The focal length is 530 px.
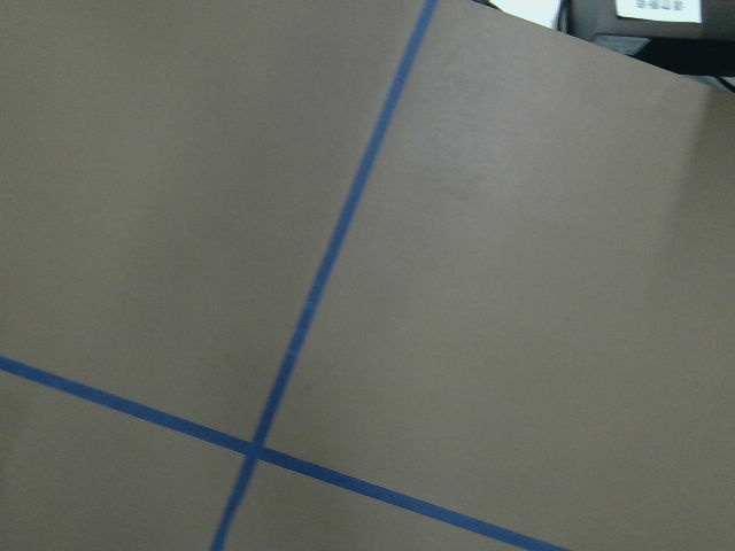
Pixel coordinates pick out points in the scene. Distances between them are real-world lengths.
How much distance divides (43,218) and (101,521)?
0.23 meters

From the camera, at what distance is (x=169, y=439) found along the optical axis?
1.280 feet

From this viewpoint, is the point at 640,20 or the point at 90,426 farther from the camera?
the point at 640,20

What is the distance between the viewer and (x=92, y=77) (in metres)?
0.41

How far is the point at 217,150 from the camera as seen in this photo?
414mm

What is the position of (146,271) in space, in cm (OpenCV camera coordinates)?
(-16.8, -0.2, 40.1)

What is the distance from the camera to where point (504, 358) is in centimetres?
41.3

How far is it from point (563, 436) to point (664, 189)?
217 millimetres

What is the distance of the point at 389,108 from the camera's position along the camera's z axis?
0.43 metres

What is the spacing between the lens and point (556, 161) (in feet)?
1.41

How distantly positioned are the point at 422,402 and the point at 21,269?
1.040 feet

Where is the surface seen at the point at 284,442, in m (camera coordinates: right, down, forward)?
(-0.063, 0.126, 0.396)

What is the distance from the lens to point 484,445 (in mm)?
405

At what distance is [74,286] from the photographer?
39.7 cm

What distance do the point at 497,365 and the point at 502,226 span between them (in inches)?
4.32

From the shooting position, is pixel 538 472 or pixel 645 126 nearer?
pixel 538 472

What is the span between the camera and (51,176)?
0.40 metres

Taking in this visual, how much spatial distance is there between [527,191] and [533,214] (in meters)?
0.02

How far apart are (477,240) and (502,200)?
0.04m

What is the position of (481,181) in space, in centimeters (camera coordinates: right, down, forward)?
(9.0, -7.4, 42.6)

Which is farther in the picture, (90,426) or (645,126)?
(645,126)
